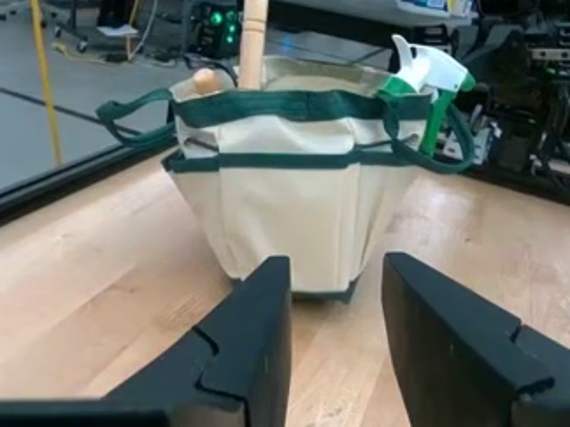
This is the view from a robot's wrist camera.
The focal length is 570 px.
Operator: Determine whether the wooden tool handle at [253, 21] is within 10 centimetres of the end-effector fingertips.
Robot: no
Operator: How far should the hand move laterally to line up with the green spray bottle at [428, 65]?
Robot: right by 10.0 centimetres
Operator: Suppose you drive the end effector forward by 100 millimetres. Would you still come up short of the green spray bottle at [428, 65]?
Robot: yes
